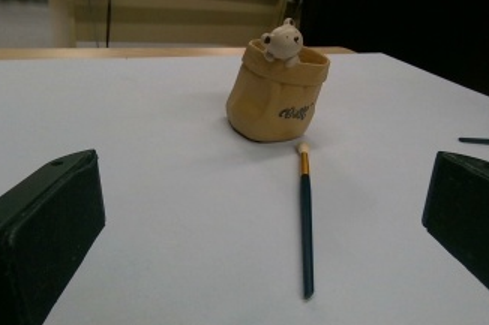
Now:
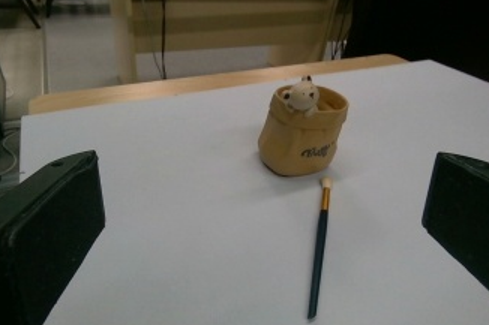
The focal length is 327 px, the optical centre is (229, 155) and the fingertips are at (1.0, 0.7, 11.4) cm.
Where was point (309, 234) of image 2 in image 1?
[292, 203]
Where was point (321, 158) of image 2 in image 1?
[299, 121]
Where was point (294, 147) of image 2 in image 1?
[272, 106]
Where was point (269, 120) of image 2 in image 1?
[241, 76]
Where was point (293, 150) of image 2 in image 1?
[270, 109]
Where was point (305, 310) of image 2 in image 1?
[300, 289]
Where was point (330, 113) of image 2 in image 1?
[313, 66]
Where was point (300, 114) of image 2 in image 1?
[281, 64]
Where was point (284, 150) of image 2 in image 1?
[259, 110]
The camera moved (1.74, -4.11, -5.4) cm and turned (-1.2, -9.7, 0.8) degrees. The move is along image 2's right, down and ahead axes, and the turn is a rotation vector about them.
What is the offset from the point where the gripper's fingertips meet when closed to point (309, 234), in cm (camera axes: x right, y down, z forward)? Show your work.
Same point in image 1: (292, 203)
Lens distortion: small
Corrected for the turn = (292, 203) rotated by (1.2, 9.7, -0.8) degrees = (352, 197)
Shift in x = 352 - 309 = 43 px
Pixels from centre = 352 - 229 = 123 px
Depth = (focal length · move right - pixels from centre · move ahead) / shift = (327 · 1.74 - 123 · (-5.4)) / 43 = (568.98 - (-664.2)) / 43 = 1233.18 / 43 = 28.7 cm
Right of the camera = (x - centre x) · depth / focal length = (309 - 229) · 28.7 / 327 = 7.0 cm
Down from the camera = (y - centre y) · depth / focal length = (234 - 155) · 28.7 / 327 = 6.9 cm
Offset = (right, down, depth) - fingertips = (7.0, 6.9, 28.7) - (1.0, 0.7, 11.4) = (6.0, 6.2, 17.3) cm
Between the fingers? no
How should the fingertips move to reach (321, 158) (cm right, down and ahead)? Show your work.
Same point in image 1: (299, 121)
Lens distortion: small
Corrected for the turn = (299, 121) rotated by (1.2, 9.7, -0.8) degrees = (359, 111)
Shift in y = 111 - 158 = -47 px
Pixels from centre = 111 - 155 = -44 px
Depth = (focal length · move down - pixels from centre · move ahead) / shift = (327 · (-4.11) - (-44) · (-5.4)) / (-47) = (-1343.97 - 237.6) / (-47) = -1581.57 / (-47) = 33.7 cm
Right of the camera = (x - centre x) · depth / focal length = (321 - 229) · 33.7 / 327 = 9.5 cm
Down from the camera = (y - centre y) · depth / focal length = (158 - 155) · 33.7 / 327 = 0.3 cm
Offset = (right, down, depth) - fingertips = (9.5, 0.3, 33.7) - (1.0, 0.7, 11.4) = (8.5, -0.4, 22.3) cm
Between the fingers? no
